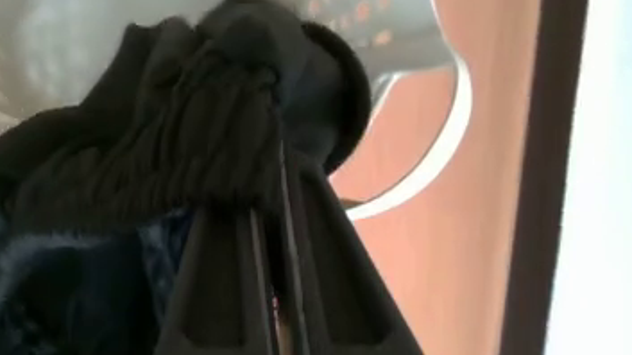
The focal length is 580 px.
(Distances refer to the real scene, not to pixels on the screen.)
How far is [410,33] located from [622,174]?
0.39m

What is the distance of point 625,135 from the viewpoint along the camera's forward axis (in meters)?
0.73

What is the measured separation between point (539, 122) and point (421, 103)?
0.554 ft

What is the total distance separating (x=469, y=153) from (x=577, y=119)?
0.440 ft

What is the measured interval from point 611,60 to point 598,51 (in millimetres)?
26

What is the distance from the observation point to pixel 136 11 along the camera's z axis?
2.274 feet

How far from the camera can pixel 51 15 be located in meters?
0.66

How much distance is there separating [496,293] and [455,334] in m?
0.08

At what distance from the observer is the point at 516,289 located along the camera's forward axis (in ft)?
2.80

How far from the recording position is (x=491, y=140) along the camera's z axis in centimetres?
87.1

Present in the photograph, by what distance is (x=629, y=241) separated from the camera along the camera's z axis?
0.70 m

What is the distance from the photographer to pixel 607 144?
755mm

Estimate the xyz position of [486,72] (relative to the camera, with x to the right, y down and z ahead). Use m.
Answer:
(0.233, -0.146, 0.872)

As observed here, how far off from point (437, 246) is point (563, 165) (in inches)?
7.35

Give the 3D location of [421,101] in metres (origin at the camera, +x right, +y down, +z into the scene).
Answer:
(0.140, -0.104, 0.839)

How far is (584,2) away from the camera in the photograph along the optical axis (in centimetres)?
82.7

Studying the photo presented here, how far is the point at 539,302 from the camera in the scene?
0.81 metres

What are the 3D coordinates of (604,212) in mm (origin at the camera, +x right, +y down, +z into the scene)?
(329, 41, 740)
